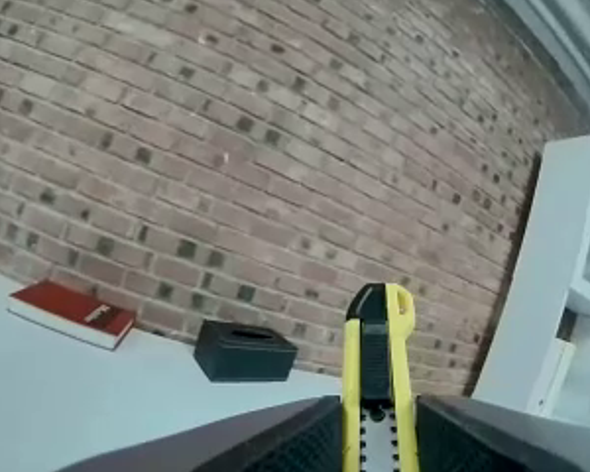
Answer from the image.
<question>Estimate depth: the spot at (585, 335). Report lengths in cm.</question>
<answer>99.0 centimeters</answer>
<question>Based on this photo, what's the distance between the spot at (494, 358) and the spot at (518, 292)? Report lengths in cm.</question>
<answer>27.7 centimeters</answer>
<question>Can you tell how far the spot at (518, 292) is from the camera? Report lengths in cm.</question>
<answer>90.2 centimeters</answer>
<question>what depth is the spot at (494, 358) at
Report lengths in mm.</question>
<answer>889 millimeters</answer>
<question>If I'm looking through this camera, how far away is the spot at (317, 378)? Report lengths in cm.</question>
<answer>76.7 centimeters</answer>
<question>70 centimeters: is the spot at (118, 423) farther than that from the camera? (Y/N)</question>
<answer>N</answer>
